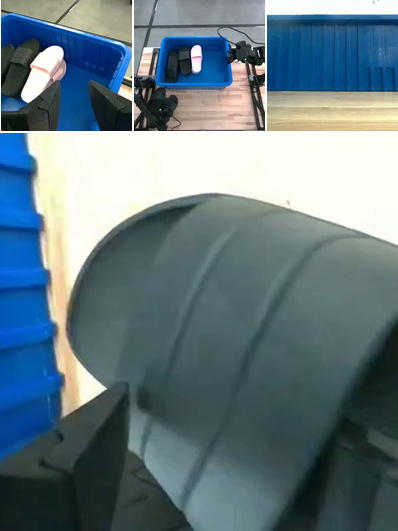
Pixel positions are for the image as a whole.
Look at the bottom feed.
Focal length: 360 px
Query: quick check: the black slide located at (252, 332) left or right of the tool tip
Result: right
